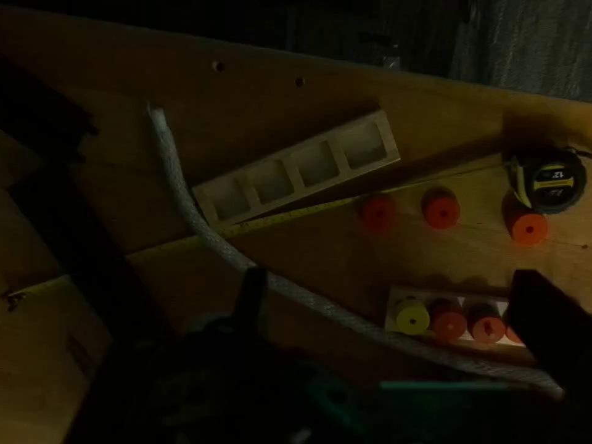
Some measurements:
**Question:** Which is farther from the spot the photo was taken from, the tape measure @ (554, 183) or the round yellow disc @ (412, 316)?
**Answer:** round yellow disc

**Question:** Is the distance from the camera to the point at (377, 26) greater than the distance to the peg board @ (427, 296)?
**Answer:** yes

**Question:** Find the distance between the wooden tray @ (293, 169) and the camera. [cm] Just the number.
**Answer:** 46.6

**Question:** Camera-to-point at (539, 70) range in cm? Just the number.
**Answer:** 119.8

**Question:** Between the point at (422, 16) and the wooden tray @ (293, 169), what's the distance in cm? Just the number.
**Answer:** 91.4

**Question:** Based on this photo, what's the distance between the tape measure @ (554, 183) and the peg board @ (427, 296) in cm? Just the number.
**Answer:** 17.3

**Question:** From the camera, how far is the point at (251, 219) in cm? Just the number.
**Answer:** 49.3

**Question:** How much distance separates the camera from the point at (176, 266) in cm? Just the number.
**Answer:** 52.8

